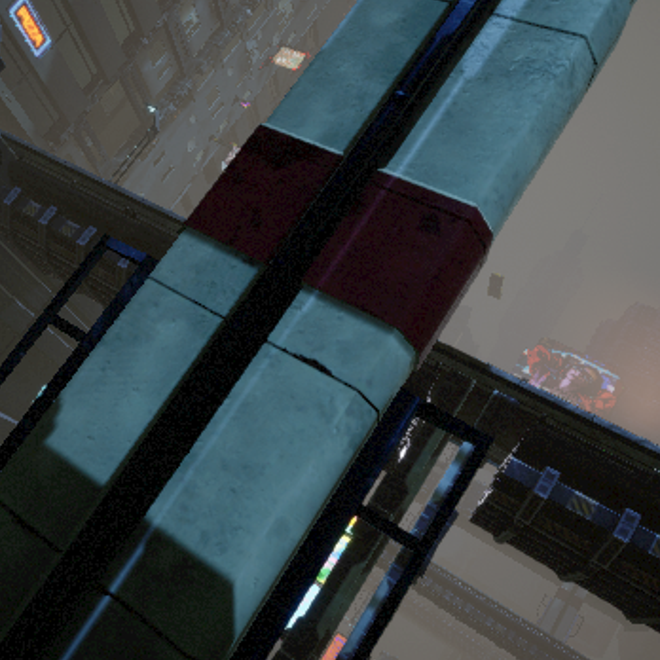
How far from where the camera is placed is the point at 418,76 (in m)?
5.10

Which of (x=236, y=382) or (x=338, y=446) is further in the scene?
(x=236, y=382)

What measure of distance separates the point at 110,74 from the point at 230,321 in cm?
2968

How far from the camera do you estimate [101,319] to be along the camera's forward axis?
490 cm

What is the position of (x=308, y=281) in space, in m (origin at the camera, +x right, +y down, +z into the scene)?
(-0.18, -0.34, 4.50)

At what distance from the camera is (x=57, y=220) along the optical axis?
47.5ft

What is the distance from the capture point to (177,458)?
13.3 feet

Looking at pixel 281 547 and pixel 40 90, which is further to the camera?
pixel 40 90

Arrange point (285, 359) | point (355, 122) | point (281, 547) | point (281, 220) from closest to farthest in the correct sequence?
1. point (281, 547)
2. point (285, 359)
3. point (281, 220)
4. point (355, 122)

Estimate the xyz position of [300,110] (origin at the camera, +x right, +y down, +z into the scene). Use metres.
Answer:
(-0.28, -1.80, 5.26)

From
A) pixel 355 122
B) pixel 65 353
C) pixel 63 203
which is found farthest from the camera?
pixel 65 353

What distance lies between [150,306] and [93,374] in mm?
678

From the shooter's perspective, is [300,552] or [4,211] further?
[4,211]

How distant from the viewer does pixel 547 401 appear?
11083 mm

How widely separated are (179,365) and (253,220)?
129cm

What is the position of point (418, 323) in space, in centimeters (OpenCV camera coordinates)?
(59, -3, 440)

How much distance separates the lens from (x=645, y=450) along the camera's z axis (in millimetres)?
10638

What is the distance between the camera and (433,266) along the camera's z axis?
447 centimetres

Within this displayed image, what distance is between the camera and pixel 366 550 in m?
10.6

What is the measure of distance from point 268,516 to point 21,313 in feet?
54.6

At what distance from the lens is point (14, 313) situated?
17.4 m

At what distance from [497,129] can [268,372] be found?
8.42ft

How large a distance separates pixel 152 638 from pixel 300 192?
3.37 m
